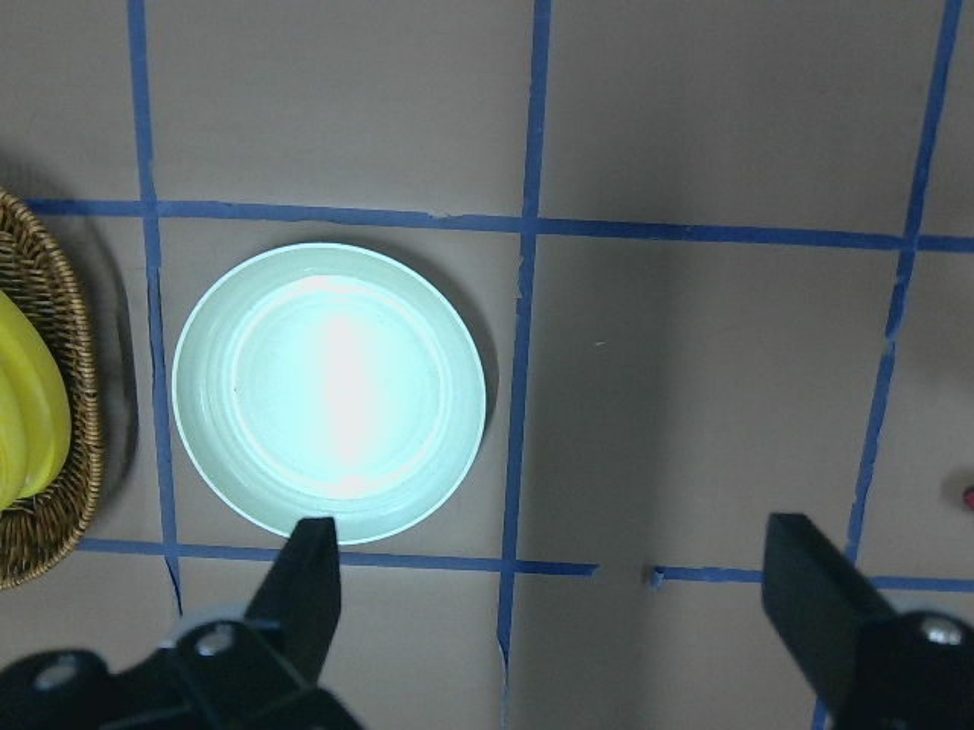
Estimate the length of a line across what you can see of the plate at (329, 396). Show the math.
True size ≈ 19.8 cm
Opposite edges: (172, 393), (484, 393)
Apparent size = 484 - 172 = 312 px
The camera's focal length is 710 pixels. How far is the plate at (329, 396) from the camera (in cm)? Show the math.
Depth = focal length * true size / apparent size = 710 * 19.8 / 312 = 45.1 cm
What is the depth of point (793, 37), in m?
0.416
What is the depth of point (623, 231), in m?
0.445
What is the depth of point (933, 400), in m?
0.470
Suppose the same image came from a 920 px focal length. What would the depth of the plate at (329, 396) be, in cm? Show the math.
Depth = focal length * true size / apparent size = 920 * 19.8 / 312 = 58.4 cm
